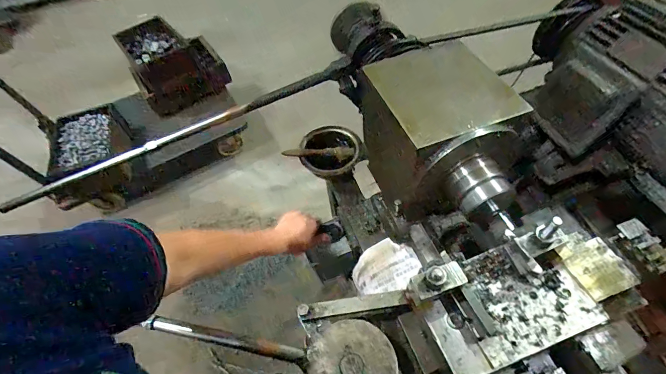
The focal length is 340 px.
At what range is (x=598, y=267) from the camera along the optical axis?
1.412 feet

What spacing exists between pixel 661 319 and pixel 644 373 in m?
0.082

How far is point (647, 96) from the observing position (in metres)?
0.491

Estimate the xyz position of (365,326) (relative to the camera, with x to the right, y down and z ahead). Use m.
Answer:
(0.038, 0.164, 0.405)

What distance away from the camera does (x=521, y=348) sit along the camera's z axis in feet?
1.155

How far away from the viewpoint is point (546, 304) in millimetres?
375

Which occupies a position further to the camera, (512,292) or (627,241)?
(627,241)

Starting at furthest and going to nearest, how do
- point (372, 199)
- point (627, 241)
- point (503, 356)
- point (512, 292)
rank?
point (372, 199) → point (627, 241) → point (512, 292) → point (503, 356)

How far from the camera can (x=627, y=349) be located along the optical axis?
39.4cm

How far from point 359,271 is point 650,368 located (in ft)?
1.468

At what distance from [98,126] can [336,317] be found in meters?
1.398

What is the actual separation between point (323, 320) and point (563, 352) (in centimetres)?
29.9

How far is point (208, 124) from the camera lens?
0.592 meters

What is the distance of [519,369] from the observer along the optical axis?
0.387 m

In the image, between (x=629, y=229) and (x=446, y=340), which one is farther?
(x=629, y=229)

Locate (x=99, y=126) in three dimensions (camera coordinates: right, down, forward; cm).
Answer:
(-93.2, -24.2, 137.4)

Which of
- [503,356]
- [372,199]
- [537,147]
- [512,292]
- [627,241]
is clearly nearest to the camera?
[503,356]

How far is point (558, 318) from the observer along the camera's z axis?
0.366 metres

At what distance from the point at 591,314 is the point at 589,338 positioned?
2.37 inches

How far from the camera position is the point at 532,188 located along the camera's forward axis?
2.105 feet

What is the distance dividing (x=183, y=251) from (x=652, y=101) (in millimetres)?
674

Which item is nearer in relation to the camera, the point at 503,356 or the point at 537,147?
the point at 503,356

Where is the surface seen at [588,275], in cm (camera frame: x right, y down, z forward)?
(31.6, 10.9, 42.5)
